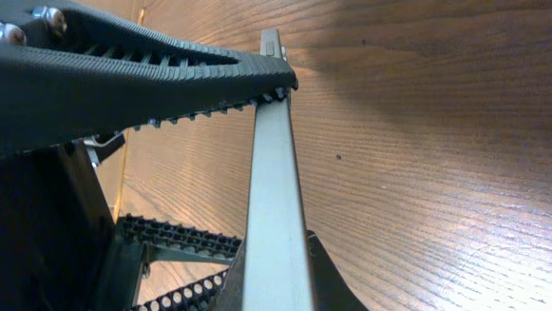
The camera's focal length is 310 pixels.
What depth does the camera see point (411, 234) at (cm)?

18.2 cm.

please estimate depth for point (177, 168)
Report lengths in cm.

45.8 cm.

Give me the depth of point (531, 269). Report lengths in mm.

139 mm.

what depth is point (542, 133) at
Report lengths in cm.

13.9 cm.

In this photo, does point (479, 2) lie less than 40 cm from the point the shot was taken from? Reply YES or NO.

YES.

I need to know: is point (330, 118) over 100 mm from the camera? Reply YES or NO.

YES.

